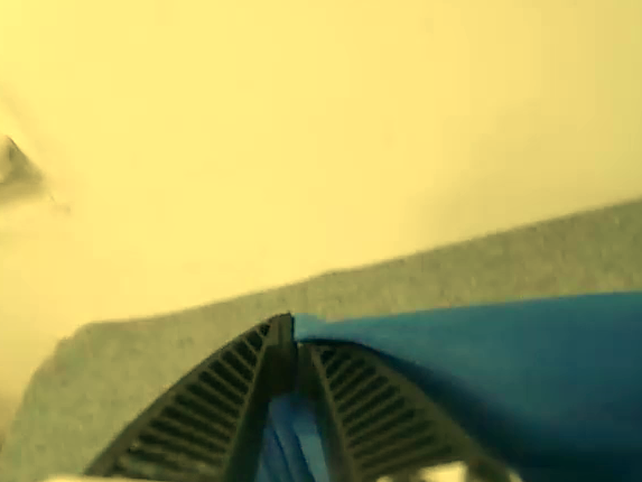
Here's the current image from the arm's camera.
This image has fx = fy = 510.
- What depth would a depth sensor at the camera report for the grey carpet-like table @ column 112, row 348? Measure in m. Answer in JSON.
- {"value_m": 0.463}
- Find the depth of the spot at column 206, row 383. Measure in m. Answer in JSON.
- {"value_m": 0.104}
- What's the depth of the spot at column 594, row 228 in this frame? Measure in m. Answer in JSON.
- {"value_m": 0.461}
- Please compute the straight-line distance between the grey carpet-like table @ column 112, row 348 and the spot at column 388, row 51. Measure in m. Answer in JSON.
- {"value_m": 0.362}
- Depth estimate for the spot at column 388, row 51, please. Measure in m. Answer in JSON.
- {"value_m": 0.446}
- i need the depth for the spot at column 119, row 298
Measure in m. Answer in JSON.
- {"value_m": 0.567}
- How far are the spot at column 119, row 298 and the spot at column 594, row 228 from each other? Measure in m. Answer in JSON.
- {"value_m": 0.487}
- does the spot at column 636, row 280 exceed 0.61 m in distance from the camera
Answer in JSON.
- {"value": false}
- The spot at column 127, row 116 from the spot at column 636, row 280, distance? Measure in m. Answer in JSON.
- {"value_m": 0.464}
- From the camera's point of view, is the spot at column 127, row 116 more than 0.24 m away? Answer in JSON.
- {"value": true}
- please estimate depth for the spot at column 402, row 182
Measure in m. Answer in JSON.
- {"value_m": 0.529}
